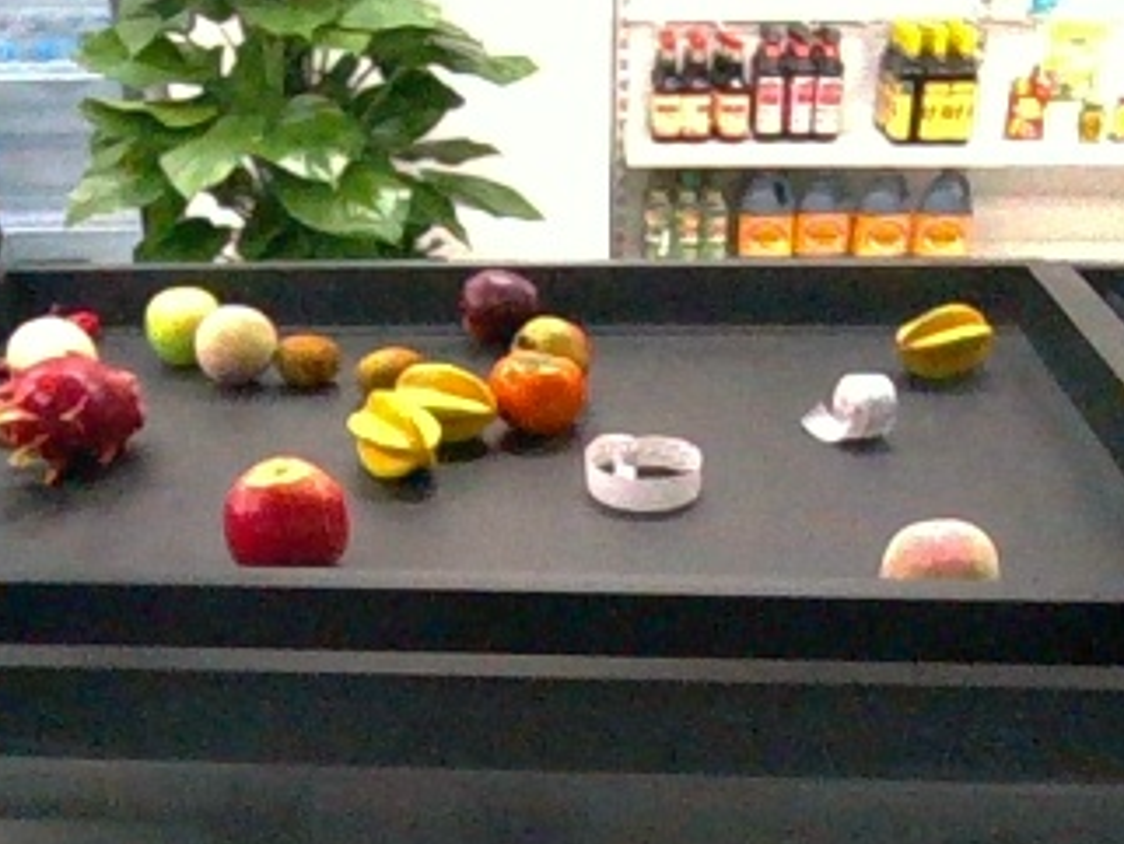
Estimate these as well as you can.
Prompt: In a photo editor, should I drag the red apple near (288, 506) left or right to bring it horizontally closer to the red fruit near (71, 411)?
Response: left

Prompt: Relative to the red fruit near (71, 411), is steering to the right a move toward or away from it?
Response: away from

